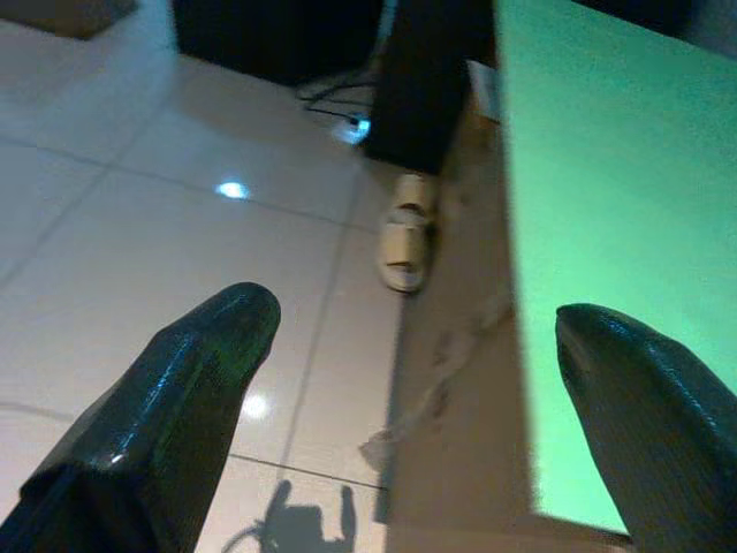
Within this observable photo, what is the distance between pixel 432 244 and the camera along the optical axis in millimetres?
935

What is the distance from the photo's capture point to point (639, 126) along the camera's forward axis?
16.15 inches

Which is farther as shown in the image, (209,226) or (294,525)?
(209,226)

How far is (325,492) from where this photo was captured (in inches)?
27.53

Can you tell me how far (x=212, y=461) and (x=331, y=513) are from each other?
0.69 metres

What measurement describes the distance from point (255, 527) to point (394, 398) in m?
0.29

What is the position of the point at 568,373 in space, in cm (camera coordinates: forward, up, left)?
(10.0, -2.1, -4.1)

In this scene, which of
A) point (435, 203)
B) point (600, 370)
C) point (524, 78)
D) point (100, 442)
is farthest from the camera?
point (435, 203)

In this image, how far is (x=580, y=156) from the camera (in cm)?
34.5

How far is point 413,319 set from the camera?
0.88m

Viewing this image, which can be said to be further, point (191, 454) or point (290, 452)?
point (290, 452)

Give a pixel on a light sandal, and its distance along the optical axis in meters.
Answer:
[405,236], 0.949 meters

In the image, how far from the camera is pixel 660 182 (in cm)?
35.2

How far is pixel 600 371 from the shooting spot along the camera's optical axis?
8.5 cm

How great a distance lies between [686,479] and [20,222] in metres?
1.08

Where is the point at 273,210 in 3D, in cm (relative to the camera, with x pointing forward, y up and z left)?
(101.1, 14.5, 21.8)

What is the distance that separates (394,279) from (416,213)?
0.16 meters

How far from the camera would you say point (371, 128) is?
1117 mm
